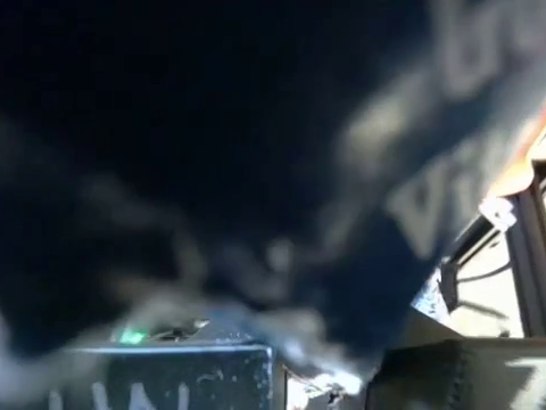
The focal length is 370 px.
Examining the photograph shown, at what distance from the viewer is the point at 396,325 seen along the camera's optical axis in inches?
2.43

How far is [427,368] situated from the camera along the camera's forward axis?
0.042 metres

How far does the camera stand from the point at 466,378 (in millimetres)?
36

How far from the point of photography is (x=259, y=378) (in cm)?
3.6

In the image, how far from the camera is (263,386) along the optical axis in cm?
3.6

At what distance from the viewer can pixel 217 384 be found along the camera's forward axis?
0.117 ft

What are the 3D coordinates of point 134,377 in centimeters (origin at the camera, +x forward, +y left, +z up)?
(3.5, 1.3, -1.7)

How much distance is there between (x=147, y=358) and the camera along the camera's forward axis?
0.118ft

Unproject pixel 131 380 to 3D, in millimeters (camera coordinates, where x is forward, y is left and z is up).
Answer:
(35, 14, -17)

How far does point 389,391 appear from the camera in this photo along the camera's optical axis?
53 millimetres

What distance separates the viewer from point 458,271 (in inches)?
23.45

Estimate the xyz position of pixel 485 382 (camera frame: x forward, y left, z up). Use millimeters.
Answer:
(36, -21, -18)

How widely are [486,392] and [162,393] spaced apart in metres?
0.032
